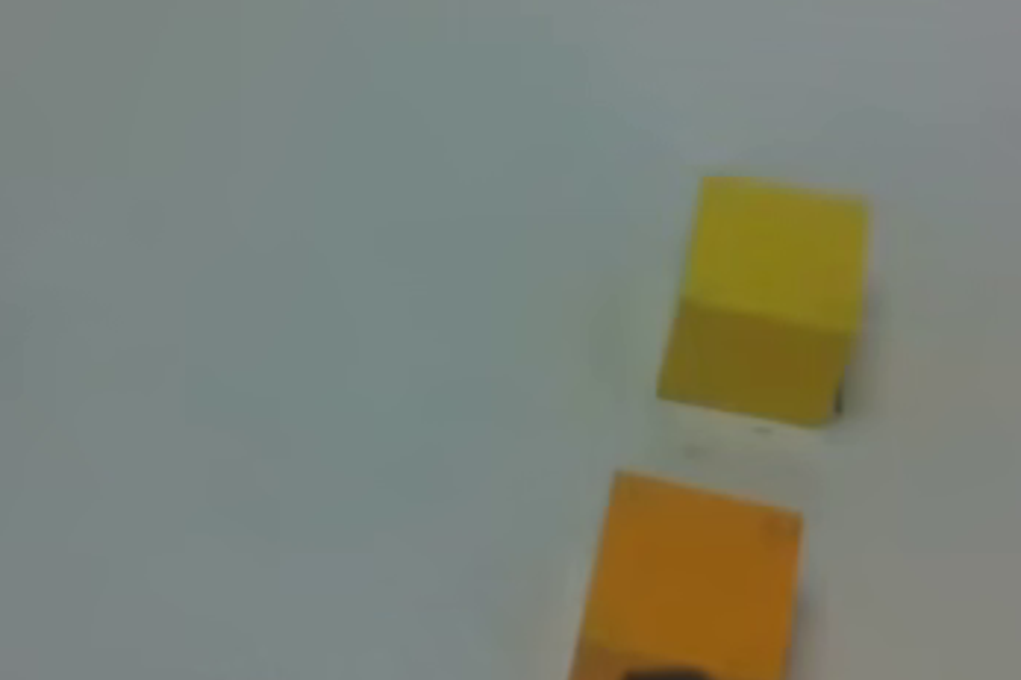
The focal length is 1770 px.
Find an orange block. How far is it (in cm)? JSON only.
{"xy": [698, 569], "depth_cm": 36.3}
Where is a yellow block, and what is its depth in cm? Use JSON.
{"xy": [769, 316], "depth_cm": 40.2}
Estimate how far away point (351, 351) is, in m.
0.444
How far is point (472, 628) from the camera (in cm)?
39.4
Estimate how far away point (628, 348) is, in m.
0.446
